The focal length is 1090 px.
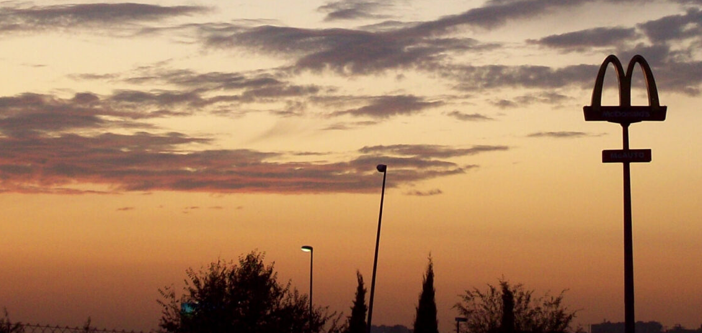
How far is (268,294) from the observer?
24.3 m

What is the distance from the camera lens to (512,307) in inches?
1029

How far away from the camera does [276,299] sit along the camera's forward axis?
80.2 feet

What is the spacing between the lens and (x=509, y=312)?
26.0 meters

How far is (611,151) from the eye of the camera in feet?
94.3

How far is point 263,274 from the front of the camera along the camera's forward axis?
24529mm

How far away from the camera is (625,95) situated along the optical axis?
2996cm

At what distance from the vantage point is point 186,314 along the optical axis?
23.8m
